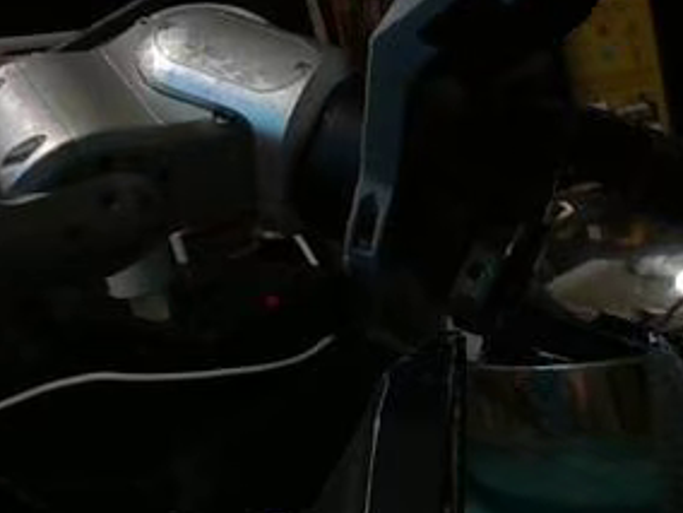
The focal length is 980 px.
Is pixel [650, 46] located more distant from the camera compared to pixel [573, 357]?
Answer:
yep
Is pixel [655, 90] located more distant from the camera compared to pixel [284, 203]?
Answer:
yep
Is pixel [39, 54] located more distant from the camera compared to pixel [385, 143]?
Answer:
yep
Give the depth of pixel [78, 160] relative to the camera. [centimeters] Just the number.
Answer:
25.0
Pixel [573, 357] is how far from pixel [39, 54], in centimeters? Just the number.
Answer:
16.1
